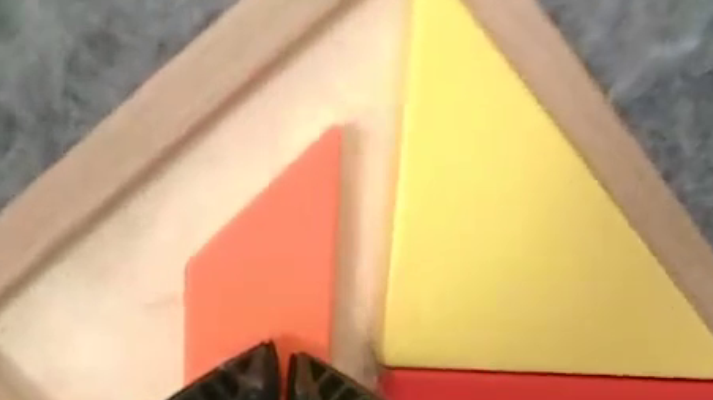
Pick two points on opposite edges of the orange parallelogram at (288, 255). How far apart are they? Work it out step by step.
Physical size: about 2.4 cm
Endpoints: (200, 251), (336, 258)
Size in the image = sqrt((336 - 200)^2 + (258 - 251)^2) = 136 px
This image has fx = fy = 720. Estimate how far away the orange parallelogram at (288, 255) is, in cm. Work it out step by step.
Distance from the camera = focal length * physical size / size in the image = 720 * 2.4 / 136 = 12.7 cm
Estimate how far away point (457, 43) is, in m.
0.121
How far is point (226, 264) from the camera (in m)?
0.128
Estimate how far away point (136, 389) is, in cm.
13.4
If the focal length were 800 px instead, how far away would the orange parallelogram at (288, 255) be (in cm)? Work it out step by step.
Distance from the camera = focal length * physical size / size in the image = 800 * 2.4 / 136 = 14.1 cm
